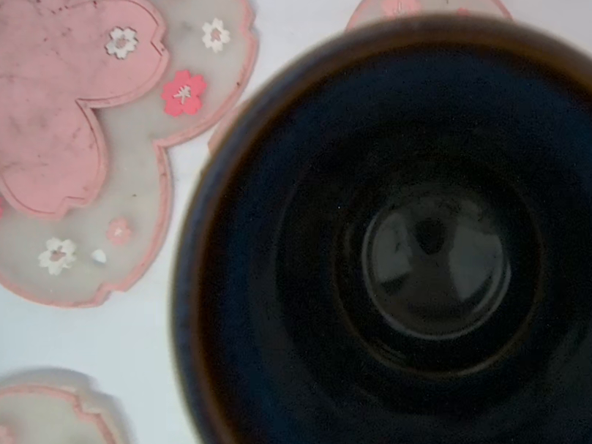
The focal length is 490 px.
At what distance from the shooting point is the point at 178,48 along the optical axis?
181 millimetres

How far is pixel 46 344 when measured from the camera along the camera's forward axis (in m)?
0.190

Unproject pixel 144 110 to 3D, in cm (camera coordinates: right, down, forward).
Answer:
(-4.7, -3.5, 18.3)

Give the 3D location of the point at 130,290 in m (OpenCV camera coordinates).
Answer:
(-0.051, 0.021, 0.184)

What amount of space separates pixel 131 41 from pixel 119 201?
0.050 m

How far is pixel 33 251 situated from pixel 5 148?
0.033 metres

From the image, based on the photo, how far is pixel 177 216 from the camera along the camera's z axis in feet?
0.592

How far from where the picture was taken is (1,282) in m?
0.193

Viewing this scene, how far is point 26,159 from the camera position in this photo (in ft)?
0.628

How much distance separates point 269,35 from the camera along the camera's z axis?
0.174 meters

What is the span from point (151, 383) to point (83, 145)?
77 mm

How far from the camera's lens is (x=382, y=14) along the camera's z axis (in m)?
0.165

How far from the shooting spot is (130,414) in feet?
0.601

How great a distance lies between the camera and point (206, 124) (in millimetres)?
178

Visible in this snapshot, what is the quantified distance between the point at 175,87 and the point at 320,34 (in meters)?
0.051

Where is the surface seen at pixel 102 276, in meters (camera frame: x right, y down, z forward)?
(-0.060, 0.016, 0.186)

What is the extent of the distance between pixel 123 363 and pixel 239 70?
98mm
